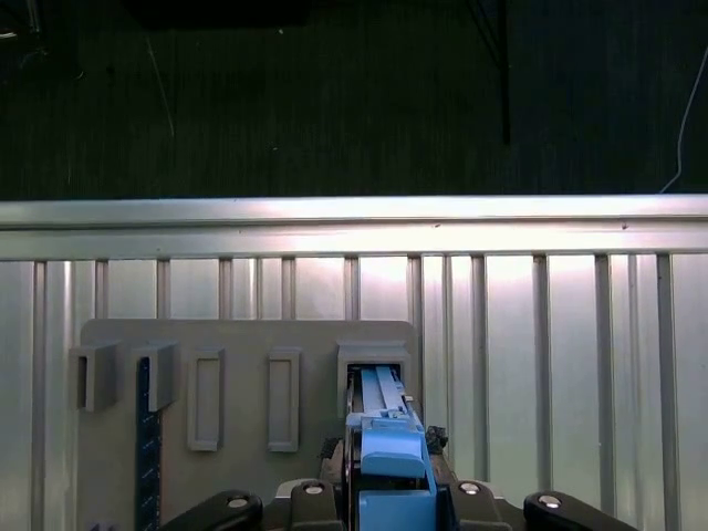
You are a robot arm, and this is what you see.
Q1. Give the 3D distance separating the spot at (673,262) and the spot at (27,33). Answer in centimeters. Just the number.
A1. 140.6

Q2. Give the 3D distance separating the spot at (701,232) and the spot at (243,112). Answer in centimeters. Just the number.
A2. 104.1

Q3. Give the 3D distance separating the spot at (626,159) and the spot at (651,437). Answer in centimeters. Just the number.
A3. 106.3

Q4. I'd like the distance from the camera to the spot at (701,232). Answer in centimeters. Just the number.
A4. 27.8

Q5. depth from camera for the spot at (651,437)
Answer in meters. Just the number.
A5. 0.273

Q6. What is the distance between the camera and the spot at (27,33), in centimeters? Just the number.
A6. 106.7

